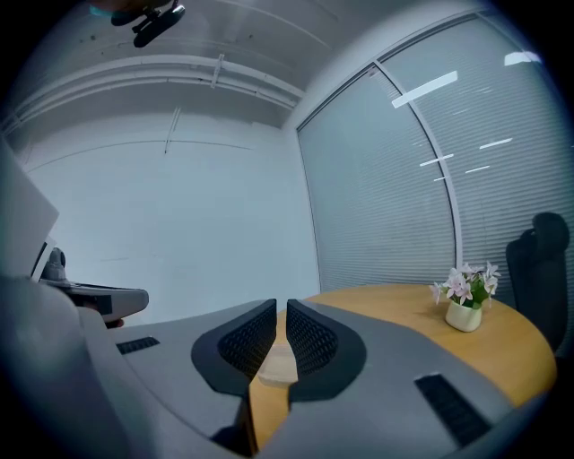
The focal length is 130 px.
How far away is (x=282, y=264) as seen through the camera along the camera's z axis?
1284 mm

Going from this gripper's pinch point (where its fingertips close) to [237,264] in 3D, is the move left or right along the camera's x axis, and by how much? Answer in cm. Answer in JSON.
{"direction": "left", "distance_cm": 40.8}

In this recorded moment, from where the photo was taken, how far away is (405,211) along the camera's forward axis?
0.635 m

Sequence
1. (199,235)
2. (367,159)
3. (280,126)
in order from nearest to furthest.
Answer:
(367,159)
(199,235)
(280,126)

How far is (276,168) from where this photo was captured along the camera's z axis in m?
1.438

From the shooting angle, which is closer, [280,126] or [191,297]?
[191,297]

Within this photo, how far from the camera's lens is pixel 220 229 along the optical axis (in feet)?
3.449

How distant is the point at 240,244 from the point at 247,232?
0.116 m

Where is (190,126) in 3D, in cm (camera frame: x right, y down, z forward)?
(-97.0, -103.4, 99.8)

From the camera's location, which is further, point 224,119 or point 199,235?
point 224,119

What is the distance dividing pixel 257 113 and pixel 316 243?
1.789 m

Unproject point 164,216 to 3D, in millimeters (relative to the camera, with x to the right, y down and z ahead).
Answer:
(-945, -99, 836)

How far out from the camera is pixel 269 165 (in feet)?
4.575

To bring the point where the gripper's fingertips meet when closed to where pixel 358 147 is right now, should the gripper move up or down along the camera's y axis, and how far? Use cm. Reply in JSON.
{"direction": "up", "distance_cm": 65.5}

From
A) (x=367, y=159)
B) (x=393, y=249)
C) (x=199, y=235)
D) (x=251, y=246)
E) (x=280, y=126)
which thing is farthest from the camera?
(x=280, y=126)

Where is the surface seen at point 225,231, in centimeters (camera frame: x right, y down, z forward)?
(-50.9, 2.0, 106.8)

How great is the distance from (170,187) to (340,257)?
58.76 inches

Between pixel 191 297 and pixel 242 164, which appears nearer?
pixel 191 297

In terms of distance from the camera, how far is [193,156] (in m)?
0.999

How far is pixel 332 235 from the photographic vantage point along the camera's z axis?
3.600ft

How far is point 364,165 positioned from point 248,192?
99.4cm

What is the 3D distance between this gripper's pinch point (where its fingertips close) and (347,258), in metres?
1.008

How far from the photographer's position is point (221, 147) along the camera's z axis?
3.770 ft

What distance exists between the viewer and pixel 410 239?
0.618m

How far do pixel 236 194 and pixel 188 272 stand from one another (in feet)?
2.481

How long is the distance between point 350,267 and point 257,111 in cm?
210.7

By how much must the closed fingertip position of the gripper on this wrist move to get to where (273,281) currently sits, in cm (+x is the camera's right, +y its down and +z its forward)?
(-12.1, 43.6, 109.9)
